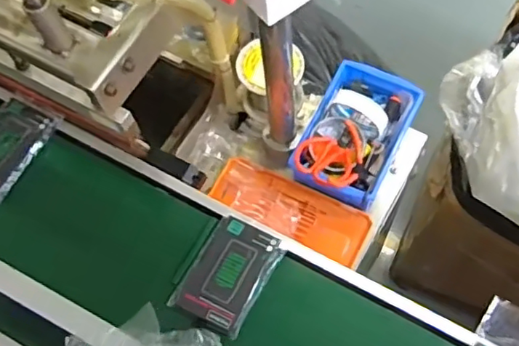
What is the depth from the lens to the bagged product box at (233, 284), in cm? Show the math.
Opposite edges: (255, 227), (200, 321)
Physical size parallel to the image plane ≈ 14.0 cm
Size in pixels = sqrt((255 - 200)^2 + (321 - 227)^2) = 109 px
Focal length ≈ 560 px
Distance = focal length * physical size / size in pixels = 560 * 14.0 / 109 = 71.9 cm
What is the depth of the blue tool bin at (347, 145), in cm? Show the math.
Opposite edges: (385, 71), (324, 194)
Physical size parallel to the image plane ≈ 20.6 cm
Size in pixels = sqrt((385 - 324)^2 + (194 - 71)^2) = 137 px
Distance = focal length * physical size / size in pixels = 560 * 20.6 / 137 = 84.2 cm
